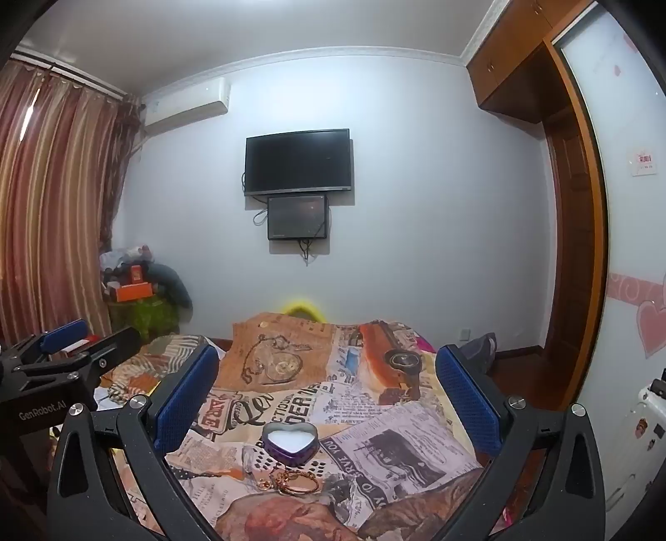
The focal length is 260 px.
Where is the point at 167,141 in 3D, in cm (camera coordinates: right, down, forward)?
(-140.0, -119.7, 175.3)

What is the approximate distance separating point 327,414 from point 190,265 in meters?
1.752

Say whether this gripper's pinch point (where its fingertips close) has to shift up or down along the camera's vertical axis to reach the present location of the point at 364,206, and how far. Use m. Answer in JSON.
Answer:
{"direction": "up", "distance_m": 0.498}

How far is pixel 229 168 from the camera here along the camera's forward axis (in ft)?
5.685

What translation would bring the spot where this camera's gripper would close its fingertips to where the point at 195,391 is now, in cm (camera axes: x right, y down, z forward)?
(-5.4, 1.2, -4.0)

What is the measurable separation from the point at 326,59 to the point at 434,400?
233.1cm

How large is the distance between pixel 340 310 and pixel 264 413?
4.292 ft

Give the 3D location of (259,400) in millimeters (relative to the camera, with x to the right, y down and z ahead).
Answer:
(-164, 317, 577)

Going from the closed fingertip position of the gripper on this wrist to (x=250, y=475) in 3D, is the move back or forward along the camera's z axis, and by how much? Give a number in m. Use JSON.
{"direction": "forward", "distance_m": 0.175}

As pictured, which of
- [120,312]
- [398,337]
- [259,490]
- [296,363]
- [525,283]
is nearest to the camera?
[259,490]

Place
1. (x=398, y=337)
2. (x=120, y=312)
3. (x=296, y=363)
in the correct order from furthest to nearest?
(x=120, y=312), (x=398, y=337), (x=296, y=363)

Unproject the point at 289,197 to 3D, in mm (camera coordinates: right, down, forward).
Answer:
(-230, -519, 1645)

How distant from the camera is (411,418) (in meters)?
0.466

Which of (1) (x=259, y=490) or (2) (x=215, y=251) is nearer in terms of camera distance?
(1) (x=259, y=490)

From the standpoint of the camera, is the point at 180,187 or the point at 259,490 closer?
the point at 259,490

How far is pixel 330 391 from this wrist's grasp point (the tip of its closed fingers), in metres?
0.598

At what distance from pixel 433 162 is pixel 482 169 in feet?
1.346

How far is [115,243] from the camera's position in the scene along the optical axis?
1801 millimetres

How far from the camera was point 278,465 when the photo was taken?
0.340 meters

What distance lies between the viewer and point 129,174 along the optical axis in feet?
5.953

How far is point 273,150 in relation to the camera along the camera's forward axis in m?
1.620

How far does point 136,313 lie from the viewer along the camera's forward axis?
1419mm

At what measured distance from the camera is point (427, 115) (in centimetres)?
154.0

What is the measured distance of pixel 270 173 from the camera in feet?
5.383

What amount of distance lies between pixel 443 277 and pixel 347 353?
1109 mm

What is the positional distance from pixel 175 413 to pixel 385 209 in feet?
5.691

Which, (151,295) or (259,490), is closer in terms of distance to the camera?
(259,490)
